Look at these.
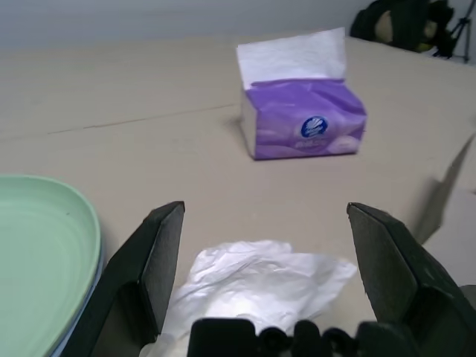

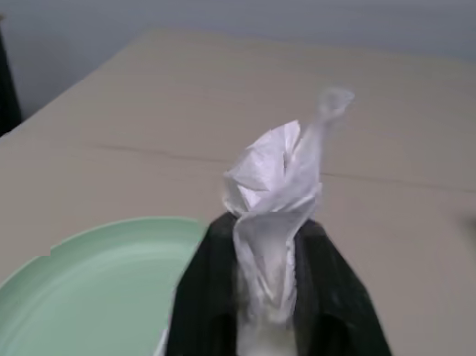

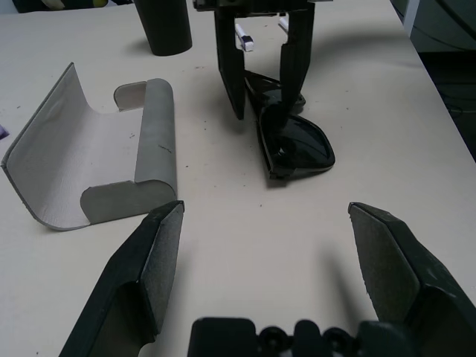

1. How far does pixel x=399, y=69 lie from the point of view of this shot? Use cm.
29.4 cm.
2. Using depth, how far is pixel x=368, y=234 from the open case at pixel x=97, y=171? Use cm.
19.2 cm.
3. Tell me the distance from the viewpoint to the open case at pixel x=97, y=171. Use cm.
21.8 cm.
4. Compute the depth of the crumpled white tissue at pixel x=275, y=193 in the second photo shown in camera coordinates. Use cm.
11.3 cm.
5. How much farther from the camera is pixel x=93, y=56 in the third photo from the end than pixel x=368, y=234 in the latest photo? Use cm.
56.7 cm.
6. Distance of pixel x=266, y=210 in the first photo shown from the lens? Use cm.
24.4 cm.
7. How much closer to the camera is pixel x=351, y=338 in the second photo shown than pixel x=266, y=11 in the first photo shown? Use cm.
134.5 cm.
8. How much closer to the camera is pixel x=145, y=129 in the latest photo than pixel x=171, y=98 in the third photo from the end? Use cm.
23.6 cm.
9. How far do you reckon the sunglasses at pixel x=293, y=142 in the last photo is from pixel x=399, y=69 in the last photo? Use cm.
17.8 cm.
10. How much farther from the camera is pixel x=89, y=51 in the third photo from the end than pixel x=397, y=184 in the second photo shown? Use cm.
32.4 cm.
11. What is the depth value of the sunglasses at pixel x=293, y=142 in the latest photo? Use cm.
20.4 cm.
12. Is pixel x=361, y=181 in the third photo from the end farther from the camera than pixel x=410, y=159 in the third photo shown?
Yep.
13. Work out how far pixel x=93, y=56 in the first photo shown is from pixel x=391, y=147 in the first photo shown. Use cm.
66.1 cm.
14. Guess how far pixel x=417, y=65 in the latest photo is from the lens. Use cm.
29.4 cm.
